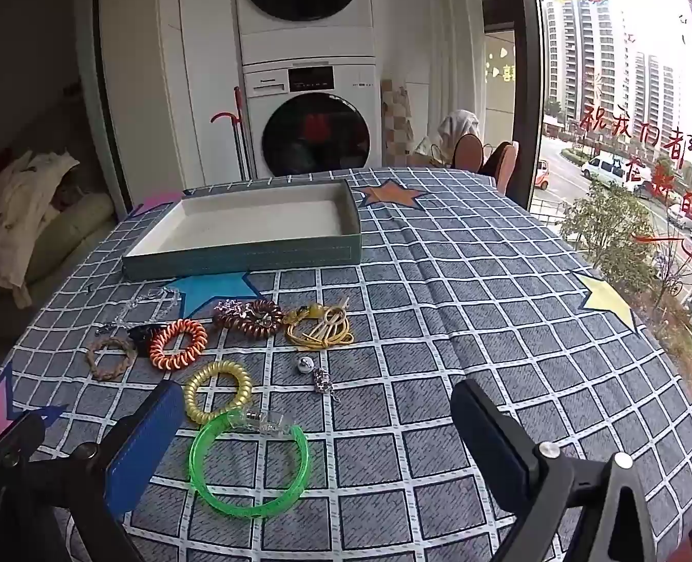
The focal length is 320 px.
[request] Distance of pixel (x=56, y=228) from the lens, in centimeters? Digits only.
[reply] 76.5
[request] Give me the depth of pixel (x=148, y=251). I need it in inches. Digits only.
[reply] 14.9
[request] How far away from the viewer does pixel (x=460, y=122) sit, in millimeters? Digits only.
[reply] 1009
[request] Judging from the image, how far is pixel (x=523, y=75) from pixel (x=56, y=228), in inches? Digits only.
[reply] 71.6
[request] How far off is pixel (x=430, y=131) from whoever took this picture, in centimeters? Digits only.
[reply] 129.6
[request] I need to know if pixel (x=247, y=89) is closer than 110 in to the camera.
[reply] Yes
